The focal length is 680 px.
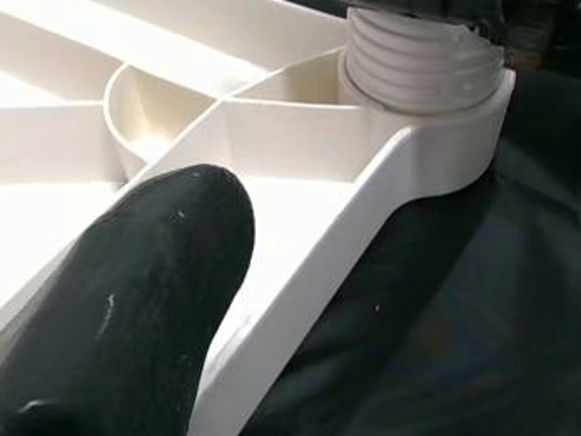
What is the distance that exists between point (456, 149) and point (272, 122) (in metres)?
0.051

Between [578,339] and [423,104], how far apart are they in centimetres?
7.3

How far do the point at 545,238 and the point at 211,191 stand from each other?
131 mm

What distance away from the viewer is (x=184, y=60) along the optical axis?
23.1 cm

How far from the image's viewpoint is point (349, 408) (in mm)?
163

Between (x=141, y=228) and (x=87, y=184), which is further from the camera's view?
(x=87, y=184)

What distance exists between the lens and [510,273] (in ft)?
0.608

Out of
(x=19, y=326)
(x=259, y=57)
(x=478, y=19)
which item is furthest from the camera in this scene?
(x=259, y=57)

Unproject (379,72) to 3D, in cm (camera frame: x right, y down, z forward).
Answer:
(2.3, -3.7, 17.1)

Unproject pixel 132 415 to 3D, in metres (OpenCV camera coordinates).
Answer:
(-0.014, 0.017, 0.064)

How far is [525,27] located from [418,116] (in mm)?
46

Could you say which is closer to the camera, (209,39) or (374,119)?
(374,119)

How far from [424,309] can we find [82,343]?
0.127 meters

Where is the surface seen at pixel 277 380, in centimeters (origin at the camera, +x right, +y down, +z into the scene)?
(-0.2, 3.8, 16.7)

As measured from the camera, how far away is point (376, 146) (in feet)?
0.601

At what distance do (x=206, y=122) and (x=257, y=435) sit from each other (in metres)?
0.078

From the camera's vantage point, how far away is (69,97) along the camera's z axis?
227mm

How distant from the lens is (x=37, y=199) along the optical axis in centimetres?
20.2

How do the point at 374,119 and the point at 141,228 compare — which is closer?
the point at 141,228

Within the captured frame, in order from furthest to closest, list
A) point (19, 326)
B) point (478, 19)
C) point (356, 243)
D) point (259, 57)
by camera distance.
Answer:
1. point (259, 57)
2. point (356, 243)
3. point (478, 19)
4. point (19, 326)

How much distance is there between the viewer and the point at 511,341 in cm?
17.3

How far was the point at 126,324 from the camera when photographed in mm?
67

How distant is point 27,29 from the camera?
9.08 inches
